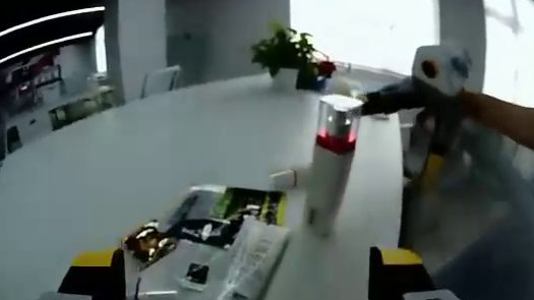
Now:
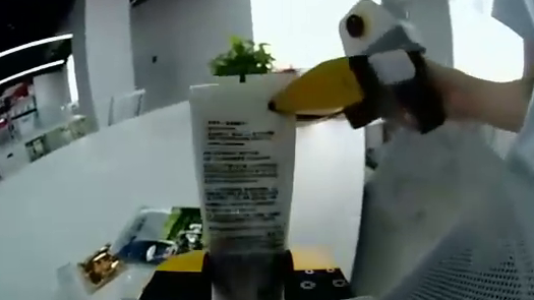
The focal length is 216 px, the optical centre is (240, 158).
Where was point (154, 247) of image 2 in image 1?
[209, 226]
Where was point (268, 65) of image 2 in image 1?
[308, 55]
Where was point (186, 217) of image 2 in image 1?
[242, 197]
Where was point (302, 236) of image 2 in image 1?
[351, 226]
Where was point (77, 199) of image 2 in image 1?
[115, 171]
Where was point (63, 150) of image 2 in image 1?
[91, 120]
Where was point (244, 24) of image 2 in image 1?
[282, 11]
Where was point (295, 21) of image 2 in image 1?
[333, 14]
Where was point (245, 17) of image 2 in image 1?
[283, 5]
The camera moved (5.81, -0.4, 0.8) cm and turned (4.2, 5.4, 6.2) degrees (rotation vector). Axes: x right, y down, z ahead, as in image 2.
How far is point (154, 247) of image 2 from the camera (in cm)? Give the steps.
In image 1: (209, 226)
Lens distortion: too large to triangulate
Depth by eye ≈ 24.9 cm
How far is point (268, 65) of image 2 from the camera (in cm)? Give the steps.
In image 1: (308, 55)
Lens distortion: too large to triangulate
Depth by eye ≈ 105.3 cm
